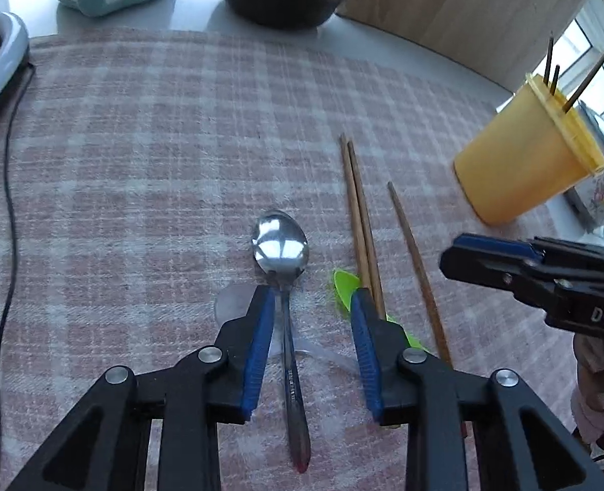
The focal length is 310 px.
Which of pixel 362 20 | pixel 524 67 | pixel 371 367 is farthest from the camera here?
pixel 524 67

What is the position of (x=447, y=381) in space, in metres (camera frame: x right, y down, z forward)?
(0.036, 0.035, 0.068)

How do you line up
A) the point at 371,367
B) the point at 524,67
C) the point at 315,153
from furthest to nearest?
1. the point at 524,67
2. the point at 315,153
3. the point at 371,367

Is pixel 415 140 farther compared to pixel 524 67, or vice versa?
pixel 524 67

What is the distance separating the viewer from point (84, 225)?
15.3cm

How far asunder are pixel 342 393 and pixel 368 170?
176 millimetres

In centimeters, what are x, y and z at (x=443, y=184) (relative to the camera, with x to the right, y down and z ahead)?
(14.4, -6.0, 29.0)

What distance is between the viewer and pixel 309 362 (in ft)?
0.577

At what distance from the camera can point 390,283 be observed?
0.717 ft

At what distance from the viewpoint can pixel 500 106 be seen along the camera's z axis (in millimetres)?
490

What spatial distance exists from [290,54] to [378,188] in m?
0.173

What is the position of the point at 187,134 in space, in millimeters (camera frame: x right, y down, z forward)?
(-82, -77, 202)

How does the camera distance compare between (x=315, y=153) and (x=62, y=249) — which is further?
(x=315, y=153)

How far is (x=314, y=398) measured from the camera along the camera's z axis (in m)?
0.168

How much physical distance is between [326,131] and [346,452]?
244 millimetres

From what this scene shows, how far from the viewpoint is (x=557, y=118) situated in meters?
0.177

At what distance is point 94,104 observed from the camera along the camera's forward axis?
180mm

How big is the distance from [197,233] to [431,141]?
269 millimetres

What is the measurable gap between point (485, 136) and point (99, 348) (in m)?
0.360

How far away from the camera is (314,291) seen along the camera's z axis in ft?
0.638

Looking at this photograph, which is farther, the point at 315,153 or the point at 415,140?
the point at 415,140

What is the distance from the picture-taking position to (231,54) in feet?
0.825

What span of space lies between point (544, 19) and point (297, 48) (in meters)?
0.608
